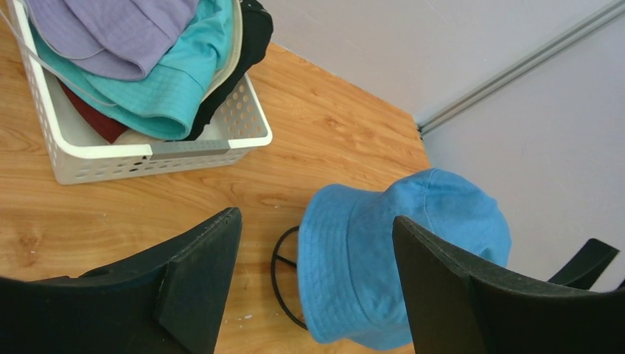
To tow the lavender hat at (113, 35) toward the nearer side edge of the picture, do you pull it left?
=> yes
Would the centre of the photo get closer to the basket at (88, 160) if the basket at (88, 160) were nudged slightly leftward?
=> no
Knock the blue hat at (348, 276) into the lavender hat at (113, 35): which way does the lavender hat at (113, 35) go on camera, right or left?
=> left
